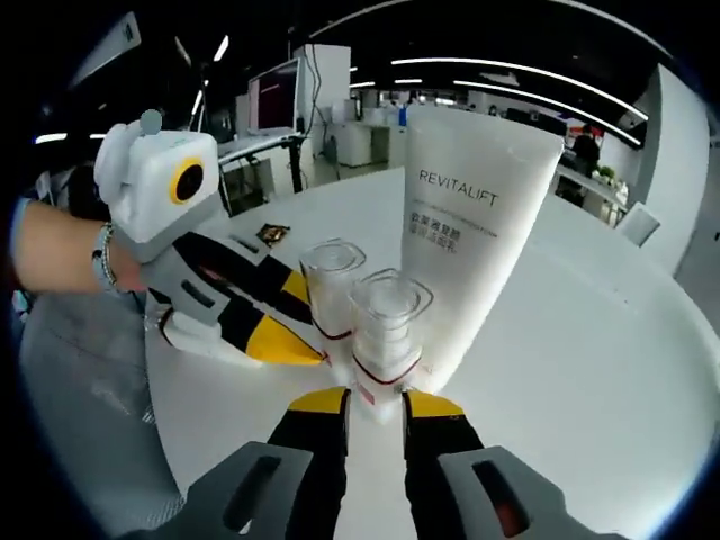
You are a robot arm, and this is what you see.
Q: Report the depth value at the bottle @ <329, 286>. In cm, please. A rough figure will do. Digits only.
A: 10
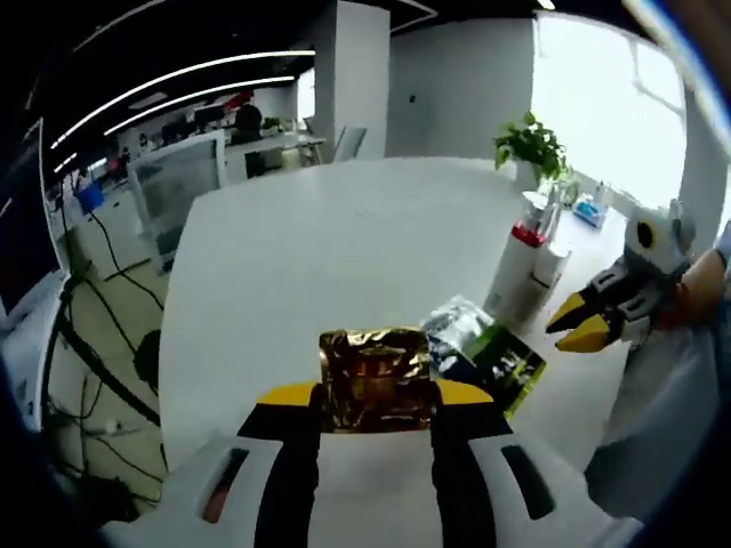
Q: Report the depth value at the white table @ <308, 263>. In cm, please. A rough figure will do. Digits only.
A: 38
